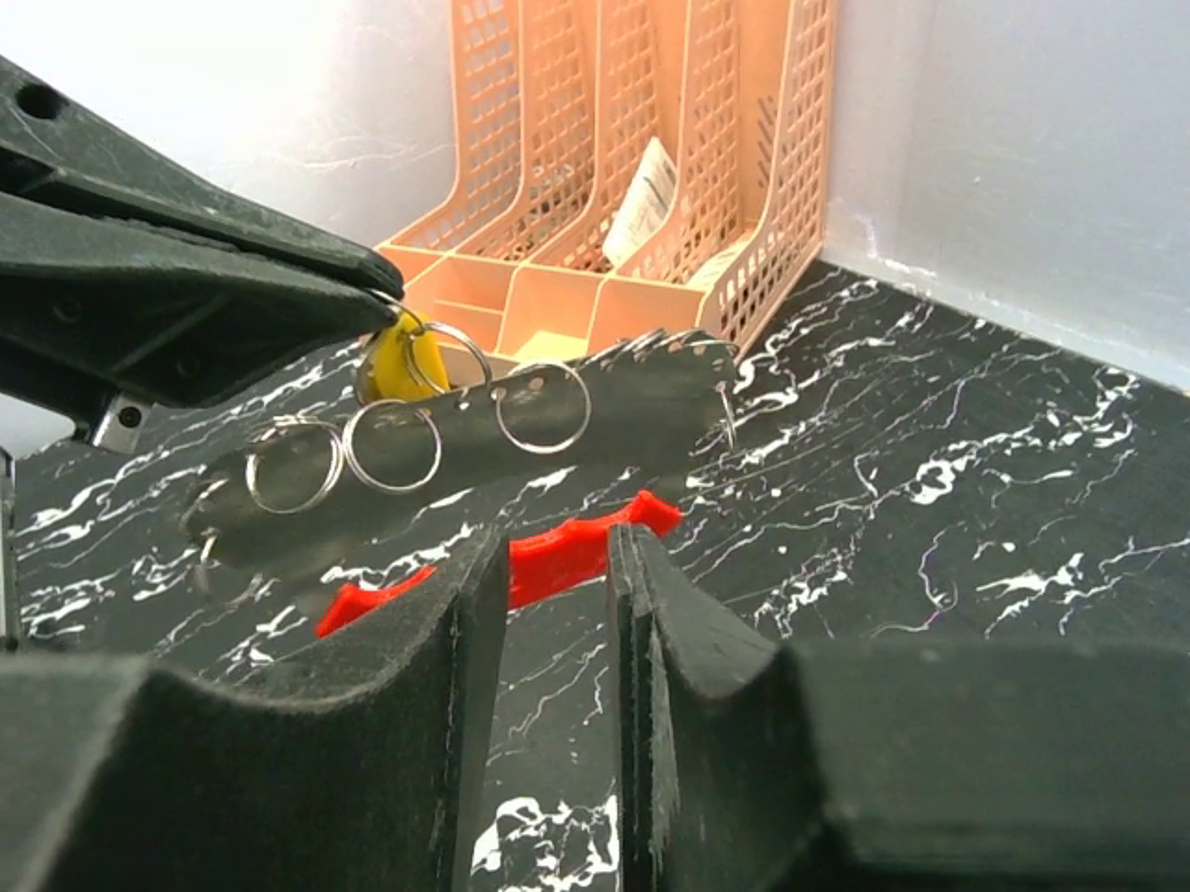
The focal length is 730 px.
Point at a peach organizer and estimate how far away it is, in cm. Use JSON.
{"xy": [568, 84], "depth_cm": 69.5}
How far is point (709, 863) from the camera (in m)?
0.062
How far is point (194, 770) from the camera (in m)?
0.035
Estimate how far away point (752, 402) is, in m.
0.547
